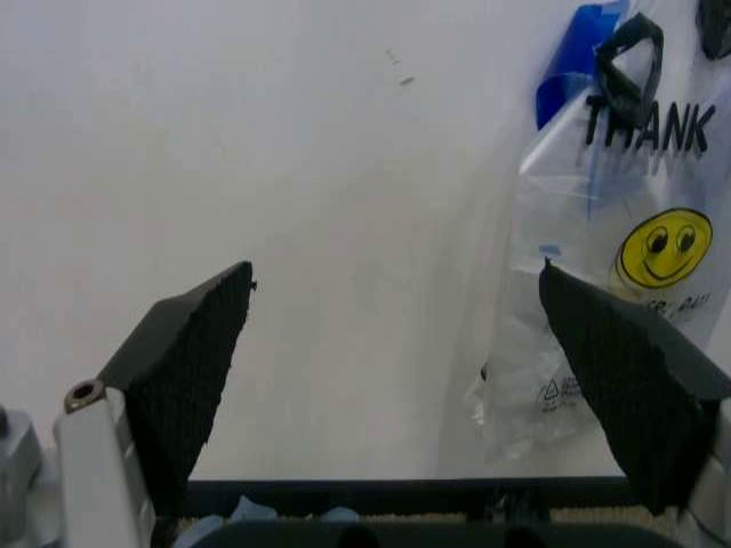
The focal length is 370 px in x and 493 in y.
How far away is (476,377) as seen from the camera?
0.443 m

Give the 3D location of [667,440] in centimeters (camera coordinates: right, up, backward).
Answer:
(6.2, -2.5, -7.4)

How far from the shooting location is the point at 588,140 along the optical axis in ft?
1.012

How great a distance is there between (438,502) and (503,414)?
0.683 ft

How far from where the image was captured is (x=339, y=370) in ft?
1.387

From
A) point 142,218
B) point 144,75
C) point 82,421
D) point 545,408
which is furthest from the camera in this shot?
point 545,408

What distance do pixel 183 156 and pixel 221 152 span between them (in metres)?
0.031

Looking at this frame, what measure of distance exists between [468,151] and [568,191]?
0.090m

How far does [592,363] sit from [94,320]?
41.8 cm

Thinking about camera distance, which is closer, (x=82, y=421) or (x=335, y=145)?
(x=82, y=421)

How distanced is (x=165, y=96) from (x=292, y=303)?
0.585 ft

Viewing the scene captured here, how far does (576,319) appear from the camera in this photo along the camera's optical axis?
0.101m

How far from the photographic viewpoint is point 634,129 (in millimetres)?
302

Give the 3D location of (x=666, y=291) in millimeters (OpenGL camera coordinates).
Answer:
(306, -10, -368)

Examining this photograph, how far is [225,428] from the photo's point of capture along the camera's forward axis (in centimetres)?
43.7

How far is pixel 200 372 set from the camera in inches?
3.76

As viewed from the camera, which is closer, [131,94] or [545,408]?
[131,94]

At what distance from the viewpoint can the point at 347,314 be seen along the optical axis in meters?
0.395

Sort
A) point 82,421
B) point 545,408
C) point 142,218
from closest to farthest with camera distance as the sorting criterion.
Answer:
1. point 82,421
2. point 142,218
3. point 545,408

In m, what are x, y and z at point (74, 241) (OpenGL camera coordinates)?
(-0.258, 0.024, -0.327)

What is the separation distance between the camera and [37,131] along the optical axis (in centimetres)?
28.8

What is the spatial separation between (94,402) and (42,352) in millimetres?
398

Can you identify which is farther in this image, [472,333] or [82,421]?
[472,333]
